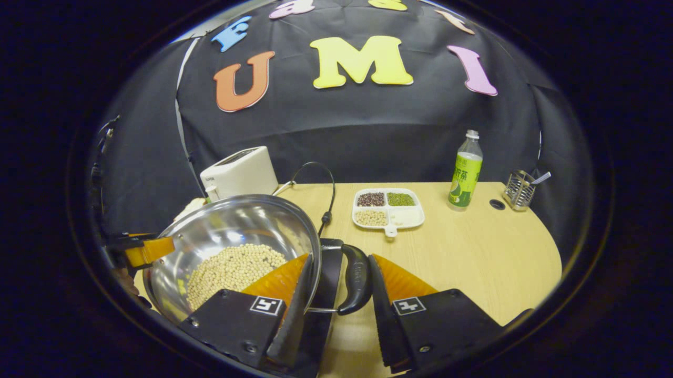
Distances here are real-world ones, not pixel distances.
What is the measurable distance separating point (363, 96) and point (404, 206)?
0.43 meters

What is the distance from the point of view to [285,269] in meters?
0.11

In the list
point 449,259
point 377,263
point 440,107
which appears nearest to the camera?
point 377,263

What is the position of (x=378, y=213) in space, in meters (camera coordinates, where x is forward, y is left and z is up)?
(0.363, -0.092, -0.051)

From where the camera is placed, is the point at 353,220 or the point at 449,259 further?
the point at 353,220

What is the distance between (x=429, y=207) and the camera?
1.236 feet

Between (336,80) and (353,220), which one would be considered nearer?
(353,220)

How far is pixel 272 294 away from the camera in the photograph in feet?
0.26

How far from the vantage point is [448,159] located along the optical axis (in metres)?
0.54

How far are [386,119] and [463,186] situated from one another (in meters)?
0.36

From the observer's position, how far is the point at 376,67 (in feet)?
1.42

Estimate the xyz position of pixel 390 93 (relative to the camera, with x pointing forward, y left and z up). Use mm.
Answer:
(470, -184, 392)

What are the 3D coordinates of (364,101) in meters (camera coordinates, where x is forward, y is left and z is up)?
(0.500, -0.095, 0.360)

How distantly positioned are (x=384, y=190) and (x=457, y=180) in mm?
198

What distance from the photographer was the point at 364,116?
0.52 metres

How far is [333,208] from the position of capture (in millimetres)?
417

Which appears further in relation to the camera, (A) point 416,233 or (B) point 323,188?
(B) point 323,188

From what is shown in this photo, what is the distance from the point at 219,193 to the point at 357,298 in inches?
14.30

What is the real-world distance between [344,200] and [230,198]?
0.28 metres

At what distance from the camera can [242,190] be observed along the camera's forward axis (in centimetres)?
34.9

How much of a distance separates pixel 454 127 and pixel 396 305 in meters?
0.66

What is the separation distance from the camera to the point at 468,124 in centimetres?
44.7

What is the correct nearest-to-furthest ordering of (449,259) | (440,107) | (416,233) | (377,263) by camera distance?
(377,263), (449,259), (416,233), (440,107)
